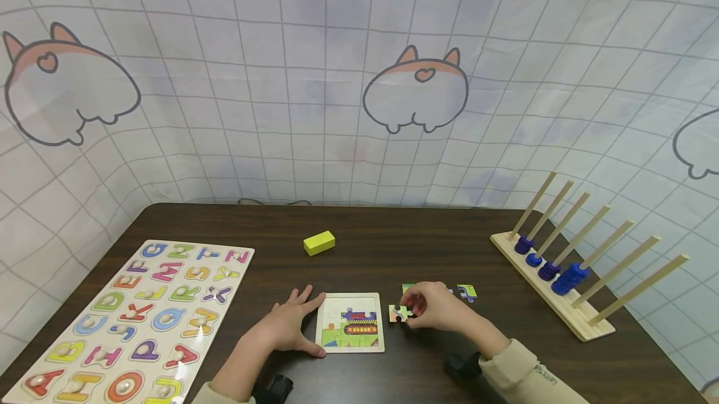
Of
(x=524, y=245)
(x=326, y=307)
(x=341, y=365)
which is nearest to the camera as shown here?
(x=341, y=365)

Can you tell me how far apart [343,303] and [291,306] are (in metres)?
0.106

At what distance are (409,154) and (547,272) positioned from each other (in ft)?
1.276

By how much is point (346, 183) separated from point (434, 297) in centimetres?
38.3

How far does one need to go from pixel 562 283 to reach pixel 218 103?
76.1cm

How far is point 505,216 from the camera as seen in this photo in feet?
2.422

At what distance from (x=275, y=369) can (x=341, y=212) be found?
409 mm

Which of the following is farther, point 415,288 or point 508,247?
point 508,247

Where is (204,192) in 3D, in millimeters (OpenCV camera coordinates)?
(-398, -29, 712)

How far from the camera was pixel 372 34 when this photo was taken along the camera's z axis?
0.465m

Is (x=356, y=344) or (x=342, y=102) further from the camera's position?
(x=342, y=102)

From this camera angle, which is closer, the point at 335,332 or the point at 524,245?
the point at 335,332

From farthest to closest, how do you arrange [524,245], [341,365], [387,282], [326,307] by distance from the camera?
[524,245] > [387,282] > [326,307] > [341,365]

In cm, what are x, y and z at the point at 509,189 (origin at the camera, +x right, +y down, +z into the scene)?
(37.9, -3.7, 71.2)

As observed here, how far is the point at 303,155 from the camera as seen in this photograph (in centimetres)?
63.8

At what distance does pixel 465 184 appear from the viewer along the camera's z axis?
28.15 inches

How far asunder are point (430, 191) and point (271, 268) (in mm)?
440

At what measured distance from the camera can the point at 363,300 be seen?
1.665ft

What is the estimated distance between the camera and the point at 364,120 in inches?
22.72

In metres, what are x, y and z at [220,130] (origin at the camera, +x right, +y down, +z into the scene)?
(-0.296, -0.168, 0.591)

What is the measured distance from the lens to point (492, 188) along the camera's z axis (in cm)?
71.4

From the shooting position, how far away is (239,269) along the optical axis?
54.1 centimetres

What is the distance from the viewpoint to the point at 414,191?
2.390 feet
